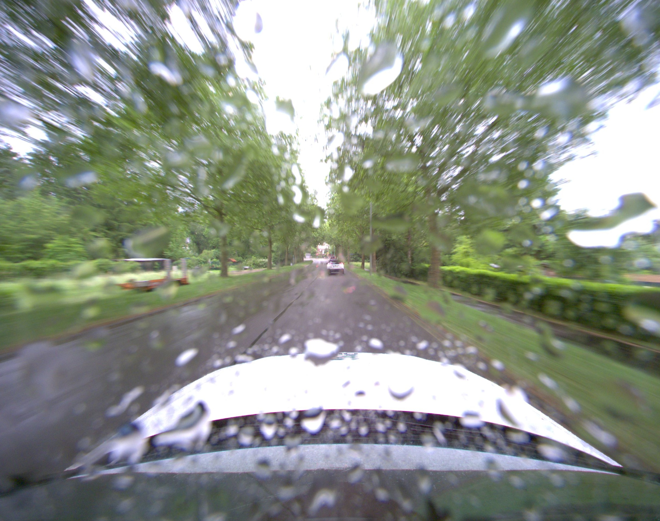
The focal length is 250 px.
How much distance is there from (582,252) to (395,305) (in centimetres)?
1832

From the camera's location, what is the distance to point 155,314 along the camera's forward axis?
300 inches

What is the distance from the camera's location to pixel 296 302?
8.71 m

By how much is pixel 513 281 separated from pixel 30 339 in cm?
1911

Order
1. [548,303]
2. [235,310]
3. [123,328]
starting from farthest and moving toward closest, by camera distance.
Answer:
[548,303] > [235,310] > [123,328]

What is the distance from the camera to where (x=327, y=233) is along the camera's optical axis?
226 feet

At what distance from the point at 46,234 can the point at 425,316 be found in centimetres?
4482

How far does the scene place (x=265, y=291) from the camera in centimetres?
1161

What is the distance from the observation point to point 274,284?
1496cm

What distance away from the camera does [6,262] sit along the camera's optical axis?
20234mm

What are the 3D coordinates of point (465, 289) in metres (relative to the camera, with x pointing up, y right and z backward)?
(-2.54, 10.93, -20.64)

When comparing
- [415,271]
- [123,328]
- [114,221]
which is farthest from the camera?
[114,221]

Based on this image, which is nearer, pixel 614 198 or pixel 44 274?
pixel 614 198

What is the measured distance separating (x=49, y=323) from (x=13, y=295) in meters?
13.1

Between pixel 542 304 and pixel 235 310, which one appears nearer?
pixel 235 310

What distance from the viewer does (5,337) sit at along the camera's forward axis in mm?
4415

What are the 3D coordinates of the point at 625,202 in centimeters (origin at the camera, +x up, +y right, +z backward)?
(352, 1852, -1571)

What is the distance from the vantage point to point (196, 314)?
681 cm

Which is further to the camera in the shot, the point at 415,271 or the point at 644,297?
the point at 415,271

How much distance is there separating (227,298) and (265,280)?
32.3 ft

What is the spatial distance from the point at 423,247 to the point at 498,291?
2210 cm

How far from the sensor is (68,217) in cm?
3258

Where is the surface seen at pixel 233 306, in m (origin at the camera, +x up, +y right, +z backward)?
(-1.51, -3.24, -7.89)
